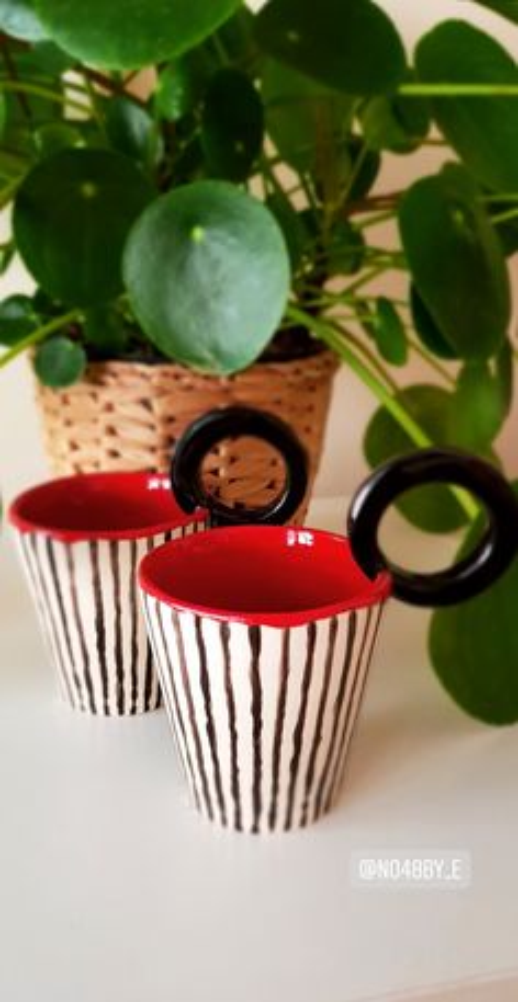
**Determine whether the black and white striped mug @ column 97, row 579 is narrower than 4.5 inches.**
yes

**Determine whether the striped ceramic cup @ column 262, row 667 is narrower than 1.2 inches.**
no

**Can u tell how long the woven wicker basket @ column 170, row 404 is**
5.3 inches

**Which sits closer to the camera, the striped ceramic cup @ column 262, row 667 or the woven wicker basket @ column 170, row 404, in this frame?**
the striped ceramic cup

